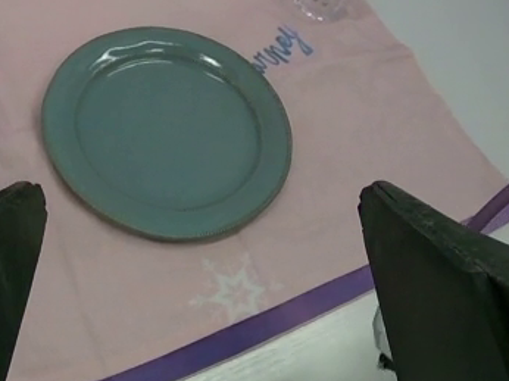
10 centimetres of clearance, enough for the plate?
No.
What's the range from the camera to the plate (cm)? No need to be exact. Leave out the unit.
51
